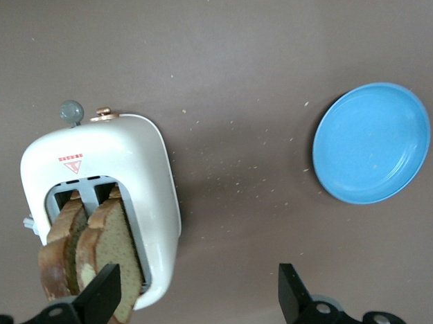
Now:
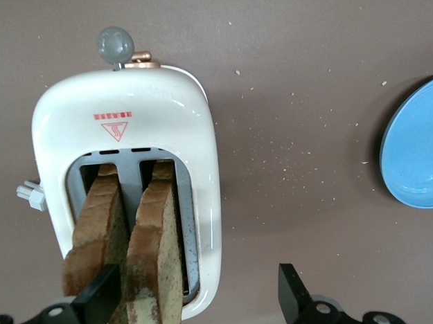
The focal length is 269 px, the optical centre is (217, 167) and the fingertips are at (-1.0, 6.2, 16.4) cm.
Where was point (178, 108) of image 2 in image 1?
[113, 148]
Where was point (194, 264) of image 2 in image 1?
[144, 259]
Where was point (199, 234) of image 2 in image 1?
[143, 234]
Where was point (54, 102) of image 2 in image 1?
[32, 152]
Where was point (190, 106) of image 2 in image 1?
[121, 146]
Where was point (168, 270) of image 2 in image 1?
[113, 258]
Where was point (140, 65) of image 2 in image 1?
[102, 117]
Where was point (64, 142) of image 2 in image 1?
[41, 178]
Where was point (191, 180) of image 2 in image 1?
[130, 195]
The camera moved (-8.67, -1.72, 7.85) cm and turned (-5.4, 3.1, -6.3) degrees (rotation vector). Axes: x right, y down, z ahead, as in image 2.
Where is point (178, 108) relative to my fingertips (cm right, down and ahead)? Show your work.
Same point in image 1: (113, 148)
Lens distortion: small
Without the rotation = (113, 148) rotated by (5.4, -3.1, 6.3) degrees = (99, 109)
Parallax in x = 99 - 178 = -79 px
Pixels from centre = 99 - 217 = -118 px
Depth = (focal length × move right - pixels from centre × move ahead) / parallax = (269 × (-8.67) - (-118) × 7.85) / (-79) = (-2332.23 - (-926.3)) / (-79) = -1405.93 / (-79) = 17.8 cm
Right of the camera = (x - centre x) × depth / focal length = (178 - 217) × 17.8 / 269 = -2.6 cm
Down from the camera = (y - centre y) × depth / focal length = (108 - 167) × 17.8 / 269 = -3.9 cm
From the fingertips = (right, down, depth) - fingertips = (-2.6, -3.9, 17.8) - (-1.0, 6.2, 16.4) = (-1.6, -10.1, 1.4) cm
Is that point where the fingertips would close? no
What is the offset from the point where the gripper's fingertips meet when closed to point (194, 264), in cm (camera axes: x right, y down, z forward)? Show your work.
Same point in image 1: (144, 259)
Lens distortion: small
Without the rotation = (144, 259) rotated by (5.4, -3.1, 6.3) degrees = (122, 224)
Parallax in x = 122 - 194 = -72 px
Pixels from centre = 122 - 217 = -95 px
Depth = (focal length × move right - pixels from centre × move ahead) / parallax = (269 × (-8.67) - (-95) × 7.85) / (-72) = (-2332.23 - (-745.75)) / (-72) = -1586.48 / (-72) = 22.0 cm
Right of the camera = (x - centre x) × depth / focal length = (194 - 217) × 22.0 / 269 = -1.9 cm
Down from the camera = (y - centre y) × depth / focal length = (264 - 167) × 22.0 / 269 = 7.9 cm
From the fingertips = (right, down, depth) - fingertips = (-1.9, 7.9, 22.0) - (-1.0, 6.2, 16.4) = (-0.9, 1.7, 5.6) cm
Is that point where the fingertips would close? no
